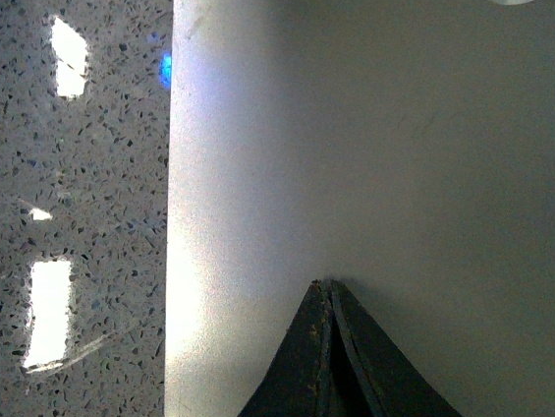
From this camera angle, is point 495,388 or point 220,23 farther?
point 220,23

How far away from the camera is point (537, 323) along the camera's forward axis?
10.1cm

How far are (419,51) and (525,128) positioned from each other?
0.037 m

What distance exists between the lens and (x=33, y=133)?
0.129 metres

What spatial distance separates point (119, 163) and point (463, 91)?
106 mm

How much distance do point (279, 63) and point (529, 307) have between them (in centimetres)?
9.7

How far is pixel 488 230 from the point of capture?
10.5 cm

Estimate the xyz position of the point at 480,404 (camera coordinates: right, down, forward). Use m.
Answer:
(0.052, 0.050, 0.098)

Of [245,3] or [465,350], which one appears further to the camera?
[245,3]

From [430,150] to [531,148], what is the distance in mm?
28

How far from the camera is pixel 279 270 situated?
0.347 feet

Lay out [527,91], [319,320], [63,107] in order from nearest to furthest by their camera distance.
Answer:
[319,320] < [527,91] < [63,107]

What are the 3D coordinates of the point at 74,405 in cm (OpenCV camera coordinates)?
(-5.9, 5.7, 11.4)

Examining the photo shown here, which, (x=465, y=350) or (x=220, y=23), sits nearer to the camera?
(x=465, y=350)

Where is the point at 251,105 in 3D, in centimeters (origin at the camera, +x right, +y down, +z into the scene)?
(-0.7, -3.0, 11.4)

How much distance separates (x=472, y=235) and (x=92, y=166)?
116 millimetres

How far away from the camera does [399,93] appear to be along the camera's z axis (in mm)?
111

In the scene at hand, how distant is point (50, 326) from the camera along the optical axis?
0.118 metres

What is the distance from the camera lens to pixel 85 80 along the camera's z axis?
0.432ft

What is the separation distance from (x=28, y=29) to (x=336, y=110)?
11.2 centimetres

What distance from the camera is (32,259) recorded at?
122 mm

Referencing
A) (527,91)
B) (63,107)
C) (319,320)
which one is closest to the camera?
(319,320)

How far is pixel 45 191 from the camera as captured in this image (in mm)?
126
